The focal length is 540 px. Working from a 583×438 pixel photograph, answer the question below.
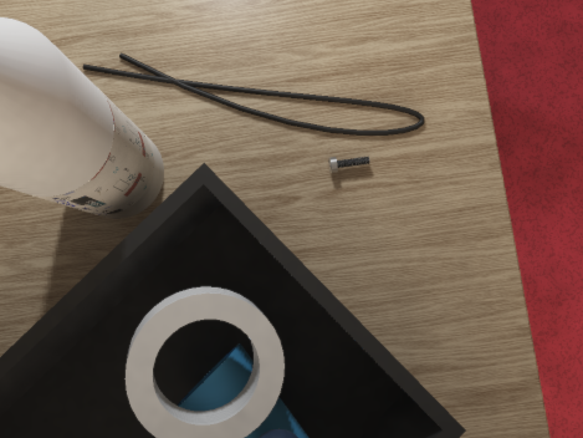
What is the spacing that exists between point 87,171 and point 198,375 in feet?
0.767

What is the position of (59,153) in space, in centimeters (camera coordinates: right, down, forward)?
(-12.9, -3.6, 29.5)

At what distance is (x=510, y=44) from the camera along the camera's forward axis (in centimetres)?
133.6

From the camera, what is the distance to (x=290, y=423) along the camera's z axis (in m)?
0.439

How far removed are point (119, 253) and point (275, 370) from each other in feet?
0.462

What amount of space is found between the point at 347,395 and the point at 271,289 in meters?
0.115

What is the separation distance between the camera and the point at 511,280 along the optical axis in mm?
508

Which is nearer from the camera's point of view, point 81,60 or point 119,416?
point 119,416

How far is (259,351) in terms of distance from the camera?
395 mm

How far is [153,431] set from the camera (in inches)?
14.93

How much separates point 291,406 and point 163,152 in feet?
0.862

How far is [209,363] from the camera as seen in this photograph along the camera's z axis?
494 mm

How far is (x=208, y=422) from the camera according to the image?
39.3 centimetres

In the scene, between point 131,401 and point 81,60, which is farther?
point 81,60

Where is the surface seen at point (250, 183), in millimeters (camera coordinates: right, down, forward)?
(-39, -34, 513)

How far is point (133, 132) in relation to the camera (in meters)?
0.414
